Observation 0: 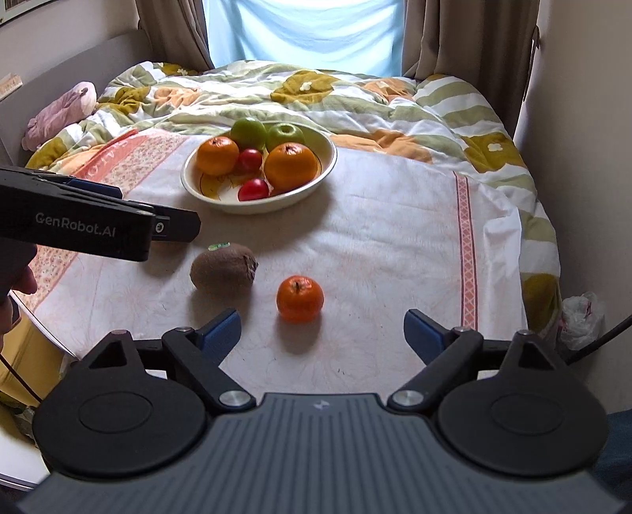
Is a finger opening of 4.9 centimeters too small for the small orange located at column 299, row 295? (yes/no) No.
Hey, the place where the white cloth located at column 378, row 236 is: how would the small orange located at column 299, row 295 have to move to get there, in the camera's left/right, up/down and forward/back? Right 7.8 centimeters, up 4.8 centimeters and forward 8.1 centimeters.
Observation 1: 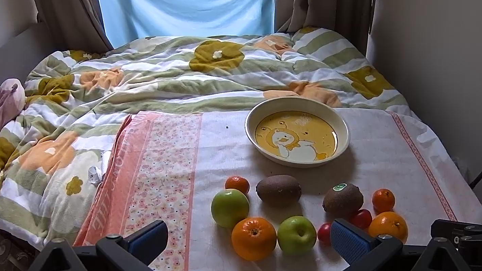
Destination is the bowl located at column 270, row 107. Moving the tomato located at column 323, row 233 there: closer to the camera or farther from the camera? Farther.
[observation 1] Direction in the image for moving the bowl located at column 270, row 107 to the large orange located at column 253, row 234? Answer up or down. Down.
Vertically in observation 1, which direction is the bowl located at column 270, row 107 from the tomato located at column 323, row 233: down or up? Up.
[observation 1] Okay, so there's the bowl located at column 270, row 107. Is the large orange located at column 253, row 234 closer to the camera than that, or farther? Closer.
